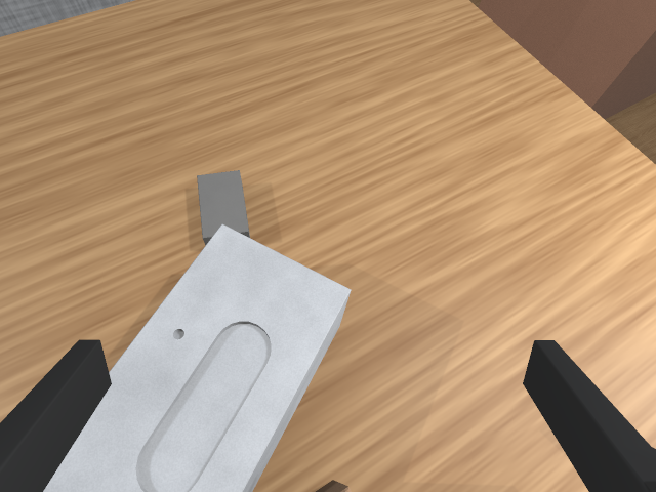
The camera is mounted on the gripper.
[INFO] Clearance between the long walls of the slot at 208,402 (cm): 3
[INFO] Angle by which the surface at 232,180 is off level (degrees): 0
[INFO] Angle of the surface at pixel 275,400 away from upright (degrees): 90
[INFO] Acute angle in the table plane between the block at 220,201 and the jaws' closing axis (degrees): 78
